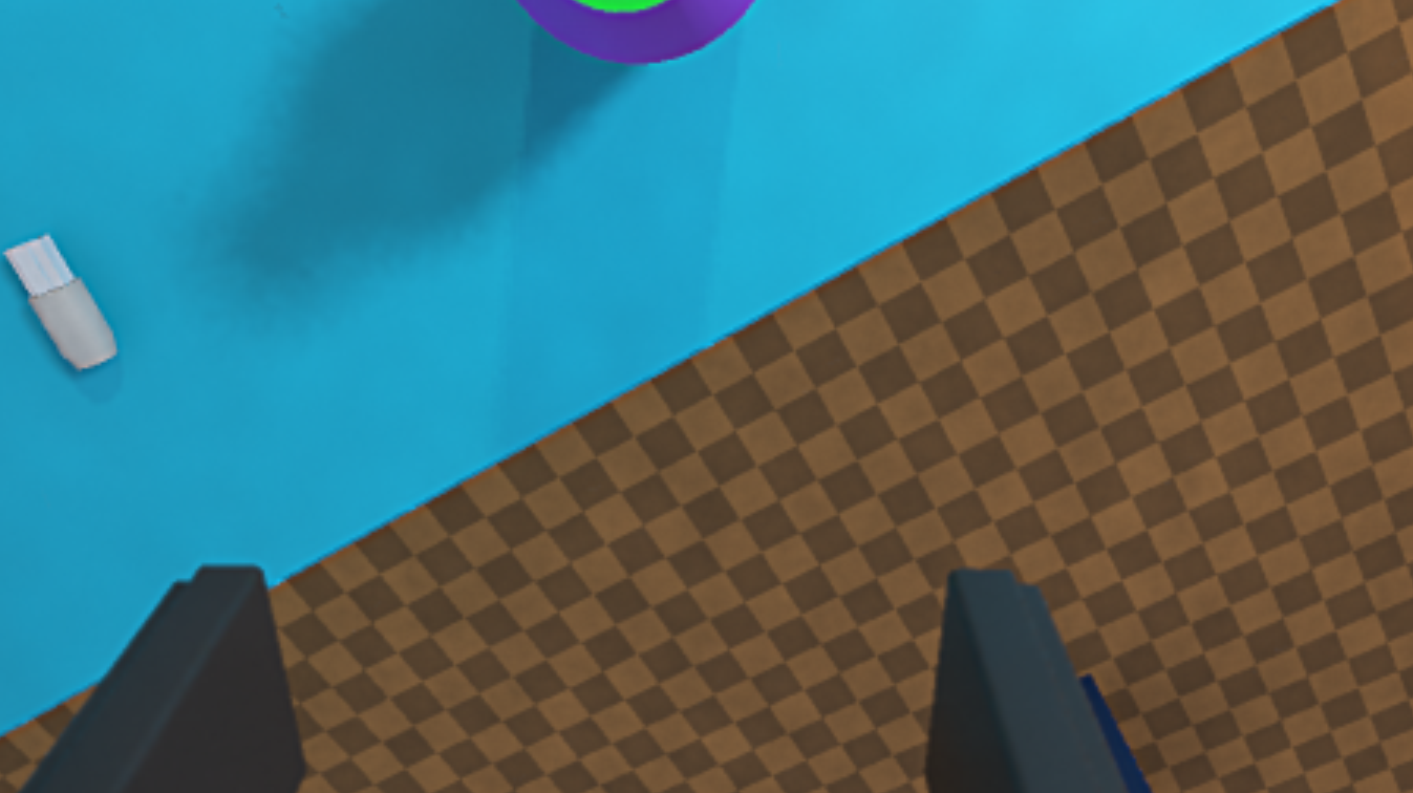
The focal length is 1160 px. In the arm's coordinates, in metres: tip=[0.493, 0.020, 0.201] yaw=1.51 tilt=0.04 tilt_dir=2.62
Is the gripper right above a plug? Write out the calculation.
Plug: at (64, 303)
Spot straight below the gripper: (669, 143)
Gap right in the picture ≈ -0.187 m
Gap up in the picture ≈ -0.046 m
Picture right, in the arm's axes = (cos(yaw), sin(yaw)) = (cos(1.51), sin(1.51)) = (0.061, 0.998)
Picture up, in the arm's axes = (-sin(yaw), cos(yaw)) = (-0.998, 0.061)
Move = gap right × picture right + gap up × picture up = -0.187 × (0.061, 0.998) + (-0.046) × (-0.998, 0.061) = (0.035, -0.189) m
Goal = tip + move = (0.493, 0.020) + (0.035, -0.189) = (0.528, -0.169) m
Length of the move = √(0.035² + (-0.189)²) = 0.192 m
Lined up (within 0.02 m)? 0.192 ≥ 0.02, so no
